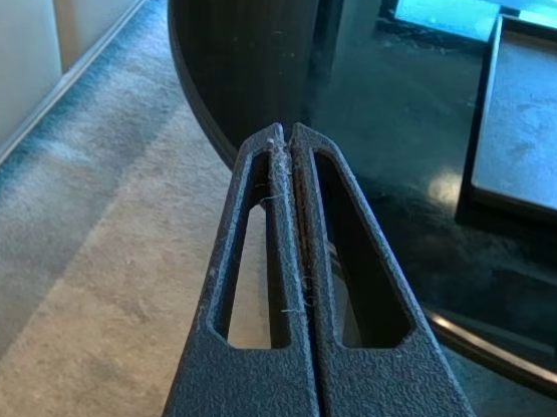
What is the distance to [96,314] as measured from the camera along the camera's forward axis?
930 millimetres

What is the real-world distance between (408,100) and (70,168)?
0.701 m

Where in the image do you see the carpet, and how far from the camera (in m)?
(40, 293), 0.945 m

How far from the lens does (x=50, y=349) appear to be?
2.914ft

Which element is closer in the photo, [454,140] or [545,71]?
[454,140]

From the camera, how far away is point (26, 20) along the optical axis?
891mm

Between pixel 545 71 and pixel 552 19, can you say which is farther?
pixel 552 19

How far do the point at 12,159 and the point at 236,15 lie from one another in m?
0.641

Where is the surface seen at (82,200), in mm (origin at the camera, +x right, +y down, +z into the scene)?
(-324, -11, 1063)

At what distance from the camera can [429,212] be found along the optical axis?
510 millimetres

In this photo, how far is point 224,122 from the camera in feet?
1.813

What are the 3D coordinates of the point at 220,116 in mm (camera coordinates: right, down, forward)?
(-51, -78, 556)

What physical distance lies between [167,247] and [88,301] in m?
0.146

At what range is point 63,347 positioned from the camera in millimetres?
892

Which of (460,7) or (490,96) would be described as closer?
(490,96)

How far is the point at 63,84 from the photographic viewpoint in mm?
1075

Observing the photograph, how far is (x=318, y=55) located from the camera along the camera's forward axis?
62.6 cm

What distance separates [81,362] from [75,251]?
0.624 feet
